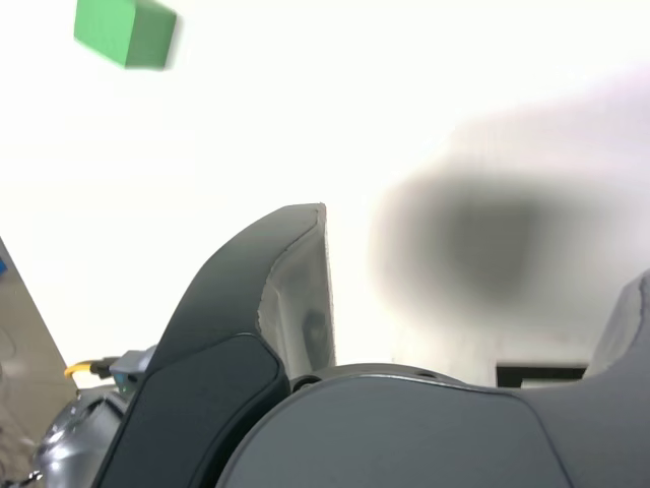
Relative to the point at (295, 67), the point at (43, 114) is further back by 7.1 cm.
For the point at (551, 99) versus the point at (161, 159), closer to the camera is the point at (551, 99).
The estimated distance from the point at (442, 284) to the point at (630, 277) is 11.8 cm.
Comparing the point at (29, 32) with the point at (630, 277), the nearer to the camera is the point at (630, 277).
